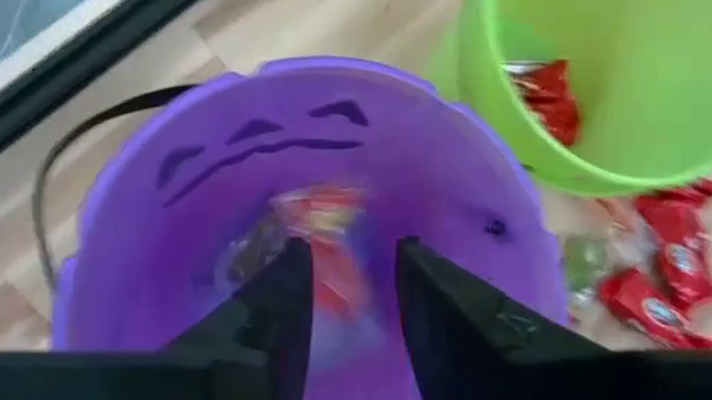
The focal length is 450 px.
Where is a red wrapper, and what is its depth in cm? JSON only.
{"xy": [631, 297], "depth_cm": 30.4}
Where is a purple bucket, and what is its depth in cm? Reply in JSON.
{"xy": [330, 119], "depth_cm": 20.6}
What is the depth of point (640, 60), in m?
0.255
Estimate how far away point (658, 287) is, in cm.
31.5
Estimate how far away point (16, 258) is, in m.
0.256
